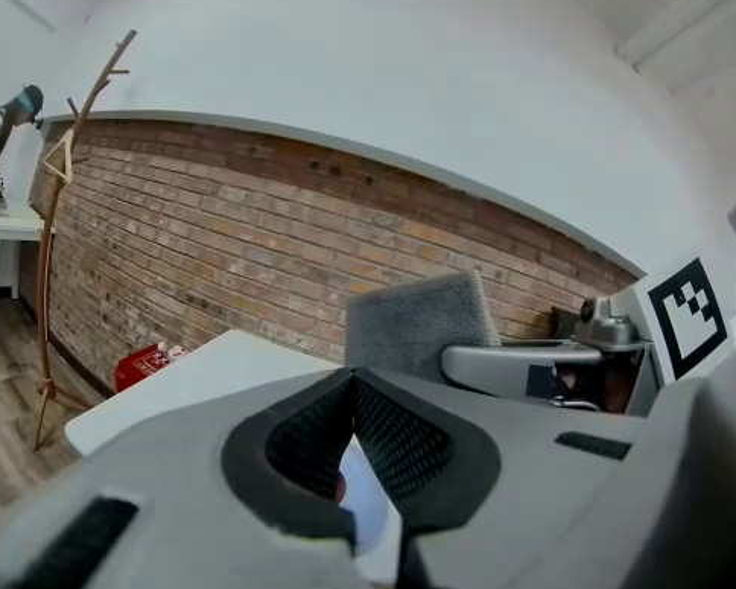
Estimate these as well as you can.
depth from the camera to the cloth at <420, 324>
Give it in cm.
18 centimetres
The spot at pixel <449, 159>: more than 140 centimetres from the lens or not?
No
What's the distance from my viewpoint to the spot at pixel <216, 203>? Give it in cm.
68 centimetres
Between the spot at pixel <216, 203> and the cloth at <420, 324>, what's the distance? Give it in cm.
84 centimetres
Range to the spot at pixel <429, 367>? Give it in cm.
17 centimetres
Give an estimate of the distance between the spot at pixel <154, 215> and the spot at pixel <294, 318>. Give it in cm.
72 centimetres
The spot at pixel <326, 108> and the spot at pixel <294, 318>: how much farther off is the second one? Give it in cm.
23 centimetres
